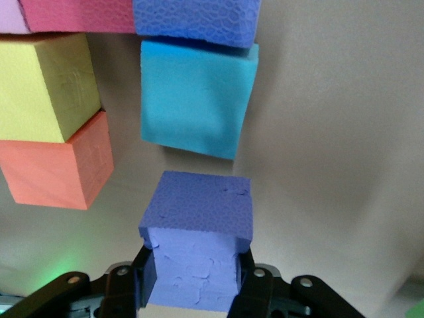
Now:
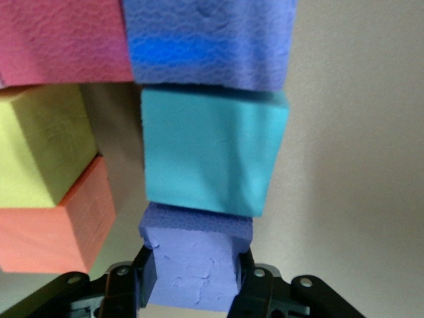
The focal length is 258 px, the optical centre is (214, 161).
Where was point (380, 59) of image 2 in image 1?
[345, 36]
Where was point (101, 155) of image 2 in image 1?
[103, 110]
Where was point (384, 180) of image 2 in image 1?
[348, 146]
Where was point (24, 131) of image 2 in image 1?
[43, 72]
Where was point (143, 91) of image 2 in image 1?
[142, 42]
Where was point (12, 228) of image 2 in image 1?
[26, 162]
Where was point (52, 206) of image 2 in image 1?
[62, 141]
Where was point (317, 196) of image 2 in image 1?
[291, 158]
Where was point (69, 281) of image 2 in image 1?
on the gripper
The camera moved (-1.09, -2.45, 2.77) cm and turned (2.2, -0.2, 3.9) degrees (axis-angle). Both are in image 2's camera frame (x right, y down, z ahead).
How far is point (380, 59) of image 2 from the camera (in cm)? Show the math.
Same point in image 1: (345, 36)
Lens distortion: small
Without the rotation = (345, 36) rotated by (-2.2, 0.2, -3.9) degrees = (335, 39)
Shift in x = 335 - 380 = -45 px
Pixels from centre = 335 - 214 = 121 px
Depth = (focal length × move right - pixels from centre × move ahead) / shift = (258 × (-1.09) - 121 × 2.77) / (-45) = (-281.22 - 335.17) / (-45) = -616.39 / (-45) = 13.7 cm
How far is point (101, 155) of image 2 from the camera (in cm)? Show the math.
Same point in image 1: (103, 110)
Lens distortion: small
Without the rotation = (103, 110) rotated by (-2.2, 0.2, -3.9) degrees = (102, 128)
Shift in y = 128 - 155 = -27 px
Pixels from centre = 128 - 161 = -33 px
Depth = (focal length × move down - pixels from centre × move ahead) / shift = (258 × (-2.45) - (-33) × 2.77) / (-27) = (-632.1 - (-91.41)) / (-27) = -540.69 / (-27) = 20.0 cm
